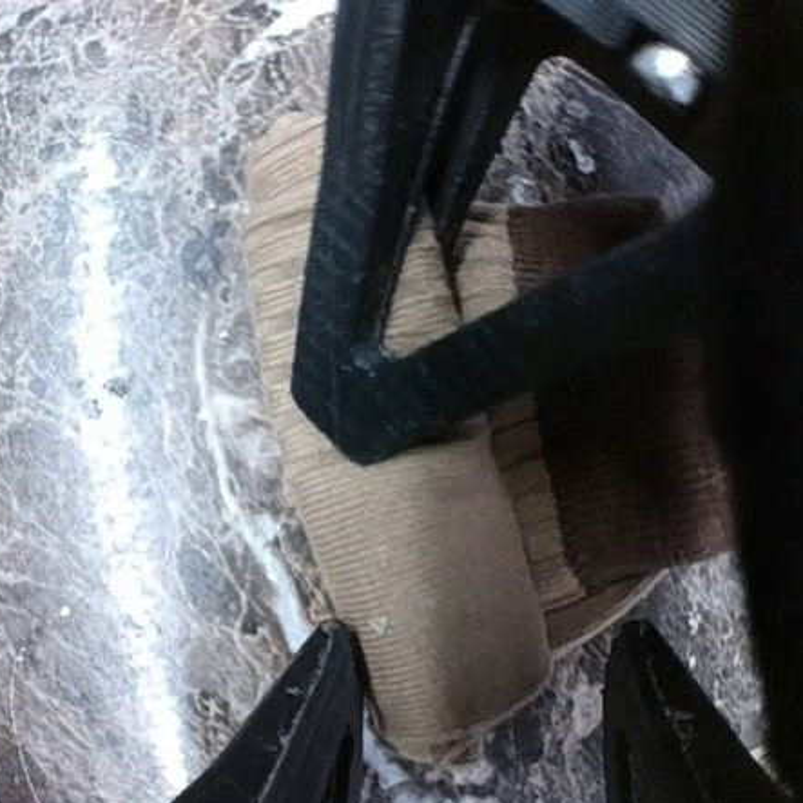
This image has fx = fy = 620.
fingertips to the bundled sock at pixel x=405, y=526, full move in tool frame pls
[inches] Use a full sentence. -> From the current fingertip position, the bundled sock at pixel x=405, y=526 is reached by moving 0.4 in to the left, 1.4 in up and 0.5 in forward.
